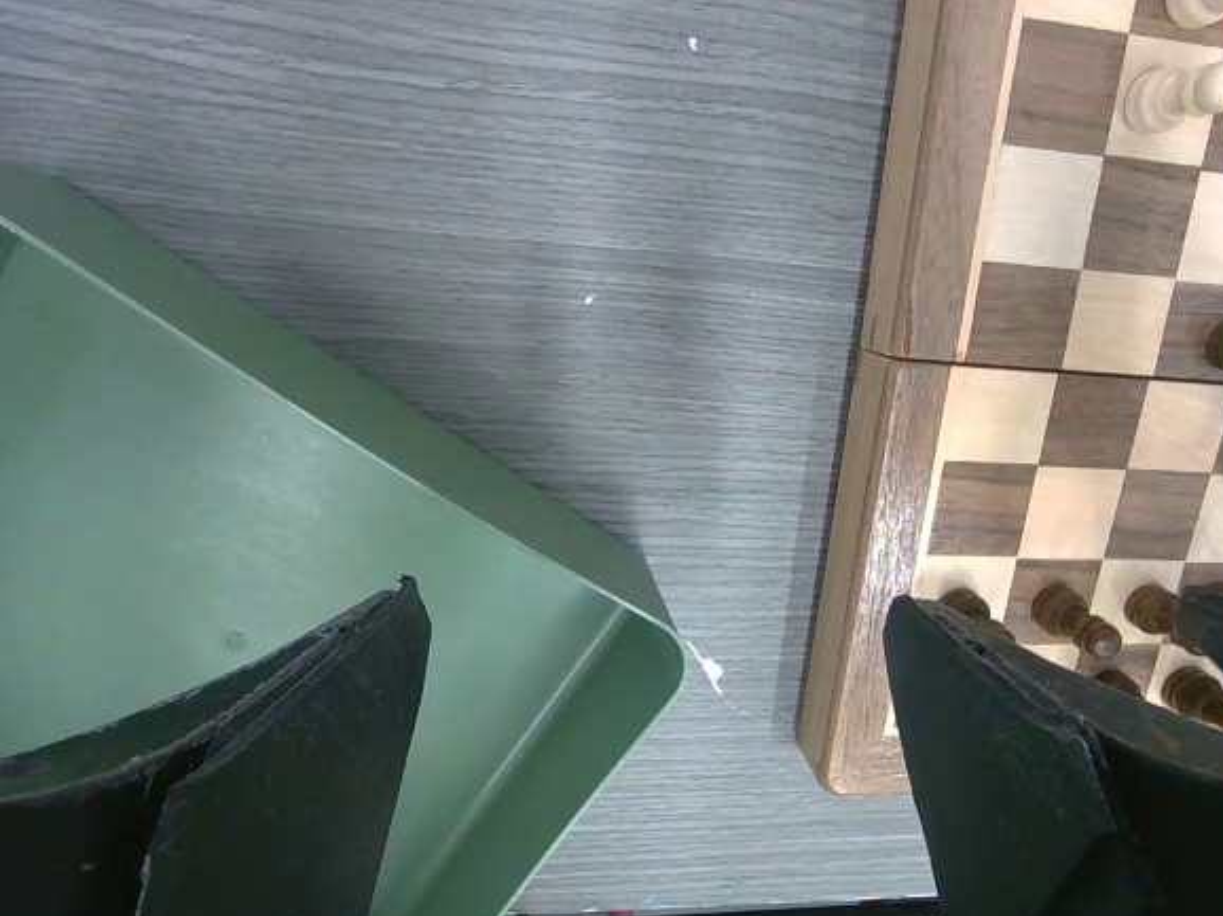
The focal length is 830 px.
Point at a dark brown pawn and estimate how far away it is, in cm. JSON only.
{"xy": [1061, 610], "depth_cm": 25.5}
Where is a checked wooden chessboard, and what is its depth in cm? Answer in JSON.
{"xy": [1050, 430], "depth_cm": 24.4}
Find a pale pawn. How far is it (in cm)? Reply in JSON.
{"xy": [1164, 96], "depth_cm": 20.9}
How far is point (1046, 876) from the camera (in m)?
0.09
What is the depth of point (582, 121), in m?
0.22
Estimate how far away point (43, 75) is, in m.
0.20
